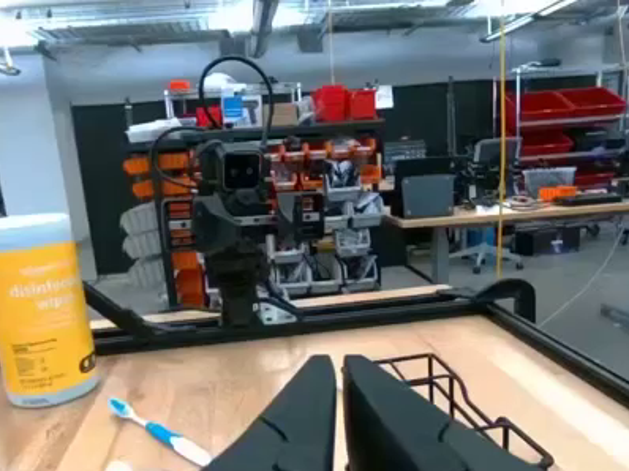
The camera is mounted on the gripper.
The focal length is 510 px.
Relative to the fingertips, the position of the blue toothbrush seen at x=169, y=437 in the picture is lower.
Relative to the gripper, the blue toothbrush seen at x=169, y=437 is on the left.
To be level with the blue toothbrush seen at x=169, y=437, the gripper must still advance 30.8 cm.
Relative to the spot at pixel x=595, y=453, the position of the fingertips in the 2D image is higher.
